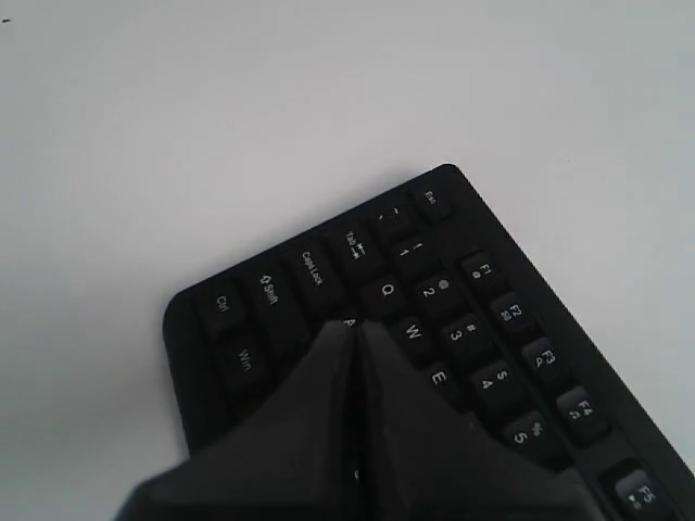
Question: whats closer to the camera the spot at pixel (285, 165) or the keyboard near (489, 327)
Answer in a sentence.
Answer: Weighing the spot at pixel (285, 165) against the keyboard near (489, 327) for camera distance, the nearer is the keyboard near (489, 327).

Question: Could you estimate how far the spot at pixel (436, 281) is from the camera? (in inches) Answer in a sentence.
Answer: The estimated depth of the spot at pixel (436, 281) from the camera is 8.1 in.

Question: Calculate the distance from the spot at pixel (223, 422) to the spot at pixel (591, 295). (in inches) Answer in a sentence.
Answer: A straight line from the spot at pixel (223, 422) to the spot at pixel (591, 295) would be 6.0 in long.

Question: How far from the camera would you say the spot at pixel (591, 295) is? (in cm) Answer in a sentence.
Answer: The spot at pixel (591, 295) lies at roughly 22.0 cm from the camera.

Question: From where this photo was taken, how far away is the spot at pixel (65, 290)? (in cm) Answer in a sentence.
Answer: From where the picture was taken, the spot at pixel (65, 290) is about 23.6 cm away.

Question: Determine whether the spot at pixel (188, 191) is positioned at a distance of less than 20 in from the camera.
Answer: yes

